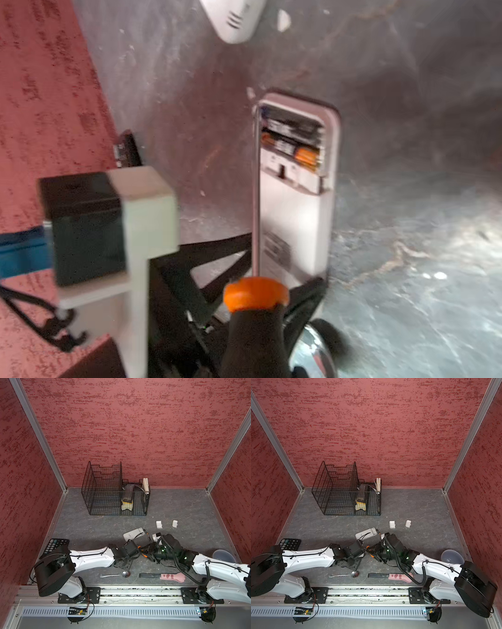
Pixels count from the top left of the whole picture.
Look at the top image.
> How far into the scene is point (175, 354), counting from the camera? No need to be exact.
0.15 m
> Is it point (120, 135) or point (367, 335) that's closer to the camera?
Point (367, 335)
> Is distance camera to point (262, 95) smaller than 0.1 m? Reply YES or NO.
NO
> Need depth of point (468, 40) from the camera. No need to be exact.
0.10 m
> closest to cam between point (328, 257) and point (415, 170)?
Point (415, 170)
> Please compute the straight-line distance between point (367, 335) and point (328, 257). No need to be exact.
0.05 m
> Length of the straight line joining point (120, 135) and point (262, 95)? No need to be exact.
0.45 m
